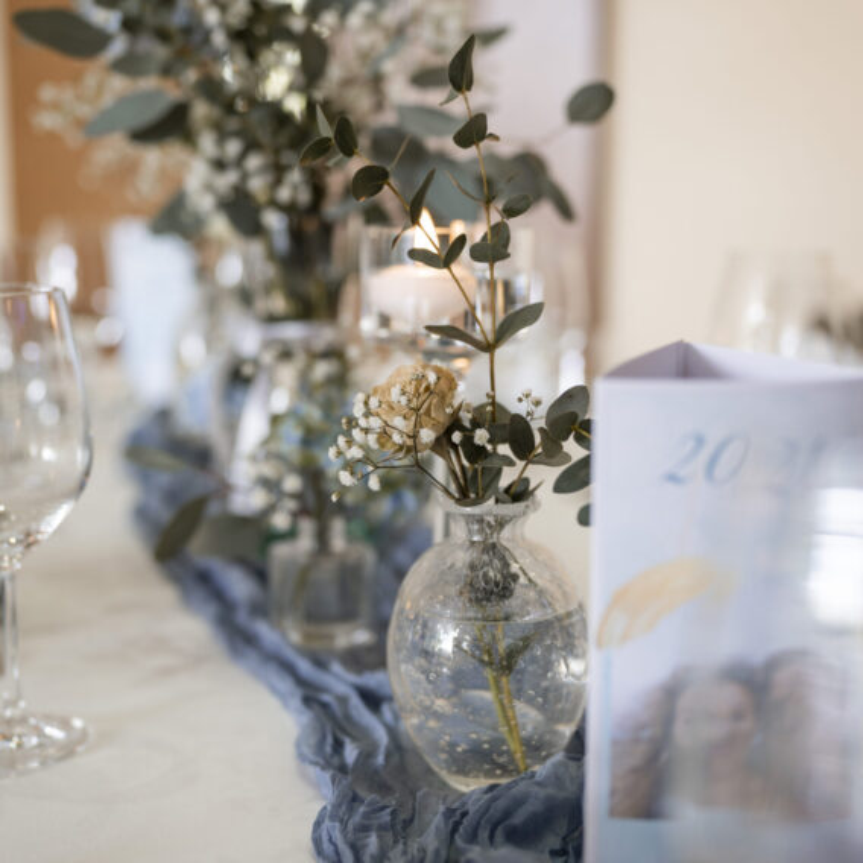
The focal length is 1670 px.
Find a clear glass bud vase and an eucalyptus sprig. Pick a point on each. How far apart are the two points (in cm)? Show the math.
Clear glass bud vase: pixel (488, 649), depth ≈ 69.7 cm
Eucalyptus sprig: pixel (433, 388), depth ≈ 68.5 cm
Difference in the image plane ≈ 11.1 cm
Depth difference = 69.7 − 68.5 = 1.2 cm
Distance = √(difference in the image plane² + depth difference²) = √(11.1² + 1.2²) = 11.2 cm
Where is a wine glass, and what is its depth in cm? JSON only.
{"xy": [777, 304], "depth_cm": 117.3}
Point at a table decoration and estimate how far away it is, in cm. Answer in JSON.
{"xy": [483, 572], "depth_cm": 70.9}
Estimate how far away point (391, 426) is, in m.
0.688
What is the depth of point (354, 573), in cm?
93.9
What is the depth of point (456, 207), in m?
0.977
